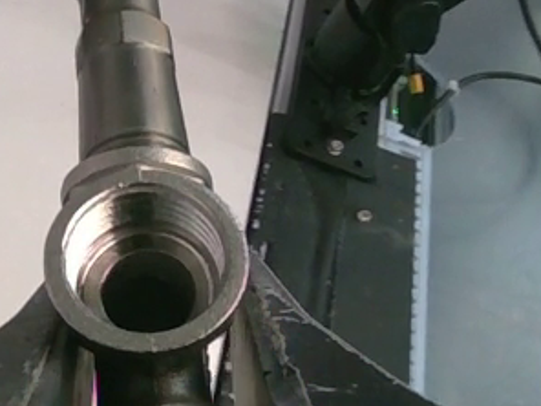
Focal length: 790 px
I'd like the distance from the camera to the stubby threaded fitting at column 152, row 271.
4.8 in.
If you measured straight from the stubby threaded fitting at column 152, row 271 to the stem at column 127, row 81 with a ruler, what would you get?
1.4 in.
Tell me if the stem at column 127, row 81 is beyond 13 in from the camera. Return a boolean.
False
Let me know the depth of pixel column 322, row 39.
23.0 in.
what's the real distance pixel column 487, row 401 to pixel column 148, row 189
17.9 in.
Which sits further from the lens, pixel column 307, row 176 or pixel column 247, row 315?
Pixel column 307, row 176.
